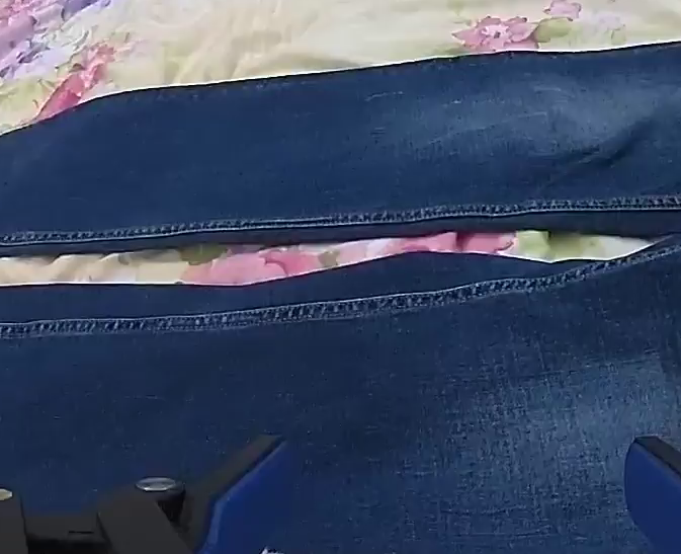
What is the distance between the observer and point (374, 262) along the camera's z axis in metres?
0.418

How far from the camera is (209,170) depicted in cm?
52.4

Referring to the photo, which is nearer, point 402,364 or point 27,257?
point 402,364

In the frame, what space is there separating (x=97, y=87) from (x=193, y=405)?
0.356 metres

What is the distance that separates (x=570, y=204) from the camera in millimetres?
432

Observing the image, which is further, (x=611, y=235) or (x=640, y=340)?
(x=611, y=235)

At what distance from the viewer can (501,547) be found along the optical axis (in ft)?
1.016

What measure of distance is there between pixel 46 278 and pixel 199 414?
16.5 centimetres

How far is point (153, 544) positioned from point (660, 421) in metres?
0.299

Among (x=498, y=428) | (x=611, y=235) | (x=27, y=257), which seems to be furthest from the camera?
(x=27, y=257)

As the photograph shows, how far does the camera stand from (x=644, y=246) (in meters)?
0.403

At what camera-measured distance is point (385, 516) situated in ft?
1.089

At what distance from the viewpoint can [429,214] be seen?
0.452 metres

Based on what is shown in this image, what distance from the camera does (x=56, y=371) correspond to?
412 mm

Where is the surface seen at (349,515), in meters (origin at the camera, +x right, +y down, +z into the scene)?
(0.002, 0.109, 0.335)

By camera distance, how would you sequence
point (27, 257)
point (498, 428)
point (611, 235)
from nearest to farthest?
point (498, 428) → point (611, 235) → point (27, 257)

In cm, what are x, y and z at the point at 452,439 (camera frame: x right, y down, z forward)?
(5.3, 7.8, 35.2)

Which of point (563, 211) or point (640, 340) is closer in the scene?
point (640, 340)

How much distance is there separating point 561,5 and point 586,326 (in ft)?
1.164

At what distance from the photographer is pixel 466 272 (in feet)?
1.325

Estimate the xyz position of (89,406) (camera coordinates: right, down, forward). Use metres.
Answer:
(-0.140, 0.070, 0.396)

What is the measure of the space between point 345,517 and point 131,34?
0.534 meters

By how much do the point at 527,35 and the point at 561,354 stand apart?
1.047ft
